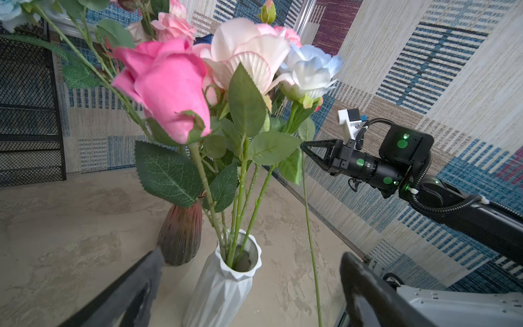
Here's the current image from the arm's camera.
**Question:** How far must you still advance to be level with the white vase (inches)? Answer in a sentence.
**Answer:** The along-axis distance from the fingertips to the white vase works out to 3.5 inches.

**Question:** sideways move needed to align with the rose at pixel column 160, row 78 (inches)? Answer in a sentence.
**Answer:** Taken left-right from the claw, the rose at pixel column 160, row 78 is located 1.8 inches left.

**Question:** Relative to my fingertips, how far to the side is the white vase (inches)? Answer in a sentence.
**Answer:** Centering the tool tip on the white vase calls for a sideways translation of 1.4 inches left.

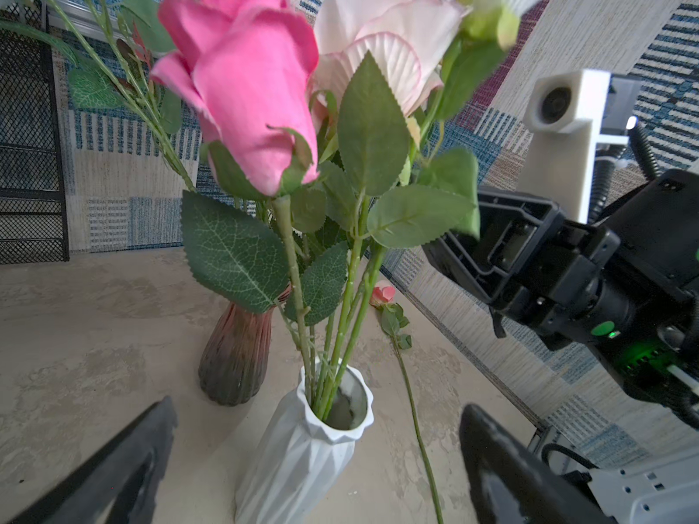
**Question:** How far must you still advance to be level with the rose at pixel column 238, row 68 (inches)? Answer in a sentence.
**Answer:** The along-axis distance from the fingertips to the rose at pixel column 238, row 68 works out to 1.2 inches.

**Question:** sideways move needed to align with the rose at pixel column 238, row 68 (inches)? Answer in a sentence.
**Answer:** Taken left-right from the claw, the rose at pixel column 238, row 68 is located 0.8 inches left.

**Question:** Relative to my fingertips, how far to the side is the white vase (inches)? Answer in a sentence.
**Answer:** Centering the tool tip on the white vase calls for a sideways translation of 0.3 inches left.

